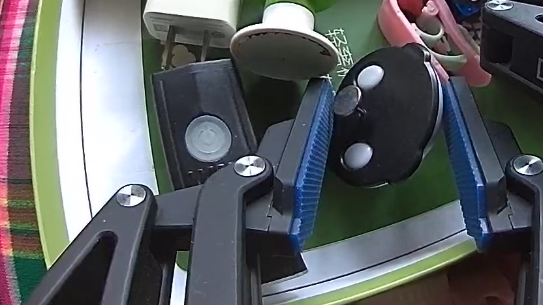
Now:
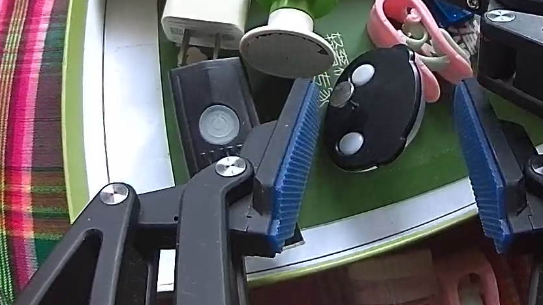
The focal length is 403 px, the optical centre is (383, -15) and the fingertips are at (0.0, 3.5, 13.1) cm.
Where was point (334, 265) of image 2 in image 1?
[341, 303]
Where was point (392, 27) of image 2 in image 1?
[406, 20]
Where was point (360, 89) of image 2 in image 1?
[368, 94]
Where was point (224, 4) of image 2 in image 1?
out of view
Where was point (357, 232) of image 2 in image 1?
[365, 253]
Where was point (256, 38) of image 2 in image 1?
[249, 38]
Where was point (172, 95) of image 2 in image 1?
[155, 102]
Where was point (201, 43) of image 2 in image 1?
[188, 41]
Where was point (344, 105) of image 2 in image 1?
[350, 112]
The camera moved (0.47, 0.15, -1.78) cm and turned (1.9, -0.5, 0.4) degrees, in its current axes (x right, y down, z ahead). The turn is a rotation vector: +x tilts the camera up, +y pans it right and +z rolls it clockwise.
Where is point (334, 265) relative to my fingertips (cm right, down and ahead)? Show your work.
Same point in image 1: (341, 303)
Lens distortion: too large to triangulate
Depth: about 8.5 cm
Right of the camera: about -1.3 cm
Down from the camera: about 7.2 cm
Offset = (right, down, depth) - fingertips = (-1.3, 7.2, 8.5) - (0.0, 3.5, 13.1) = (-1.3, 3.7, -4.6) cm
Between the fingers? no
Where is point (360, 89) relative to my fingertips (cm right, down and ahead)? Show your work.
Same point in image 1: (368, 94)
Lens distortion: small
With the camera's turn undone = (368, 94) rotated by (-1.9, 0.5, -0.4) degrees = (372, 109)
Disparity in y = 109 - 89 = 20 px
Pixels from centre = 109 - (-15) = 124 px
Depth = (focal length * move down - pixels from centre * move ahead) / disparity = (403 * 0.15 - 124 * (-1.78)) / 20 = (60.45 - (-220.72)) / 20 = 281.17 / 20 = 14.1 cm
Right of the camera = (x - centre x) * depth / focal length = (360 - 383) * 14.1 / 403 = -0.8 cm
Down from the camera = (y - centre y) * depth / focal length = (89 - (-15)) * 14.1 / 403 = 3.6 cm
Offset = (right, down, depth) - fingertips = (-0.8, 3.6, 14.1) - (0.0, 3.5, 13.1) = (-0.8, 0.1, 1.0) cm
Between the fingers? maybe
